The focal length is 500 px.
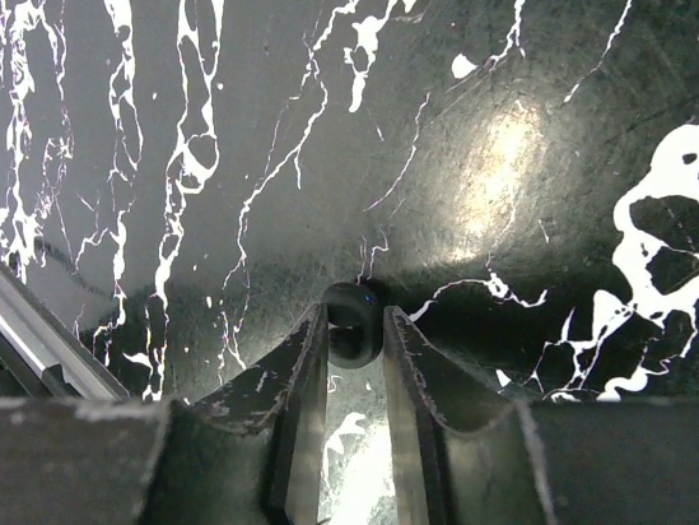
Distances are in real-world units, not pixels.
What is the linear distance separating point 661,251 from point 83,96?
240 millimetres

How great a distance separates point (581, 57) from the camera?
11.0 centimetres

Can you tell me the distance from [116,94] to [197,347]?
0.375 ft

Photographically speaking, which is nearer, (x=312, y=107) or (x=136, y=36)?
(x=312, y=107)

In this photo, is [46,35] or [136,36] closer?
[136,36]

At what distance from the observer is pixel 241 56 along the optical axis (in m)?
0.170

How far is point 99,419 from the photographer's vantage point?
34 millimetres

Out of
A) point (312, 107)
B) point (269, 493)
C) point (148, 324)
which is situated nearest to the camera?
point (269, 493)

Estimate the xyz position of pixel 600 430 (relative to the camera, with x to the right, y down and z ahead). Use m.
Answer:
(0.017, 0.011, 0.033)

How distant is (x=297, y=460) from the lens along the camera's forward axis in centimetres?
8.6

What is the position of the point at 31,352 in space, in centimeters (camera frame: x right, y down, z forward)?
(-19.9, 5.6, 31.5)

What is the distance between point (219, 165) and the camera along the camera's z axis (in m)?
0.186

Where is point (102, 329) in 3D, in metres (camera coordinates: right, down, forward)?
(-0.127, 0.034, 0.259)

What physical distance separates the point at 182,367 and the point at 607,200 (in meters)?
0.184

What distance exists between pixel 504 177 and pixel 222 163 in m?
0.106

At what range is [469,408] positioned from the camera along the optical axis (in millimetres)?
75

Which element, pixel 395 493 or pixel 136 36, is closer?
pixel 395 493

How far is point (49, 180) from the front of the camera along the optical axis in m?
0.264

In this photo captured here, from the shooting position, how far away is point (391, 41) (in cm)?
13.6

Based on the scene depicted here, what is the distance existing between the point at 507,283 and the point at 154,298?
0.161 meters

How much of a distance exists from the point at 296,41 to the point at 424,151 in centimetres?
5.7

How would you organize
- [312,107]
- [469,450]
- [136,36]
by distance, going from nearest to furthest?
[469,450] < [312,107] < [136,36]

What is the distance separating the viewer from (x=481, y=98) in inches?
4.92
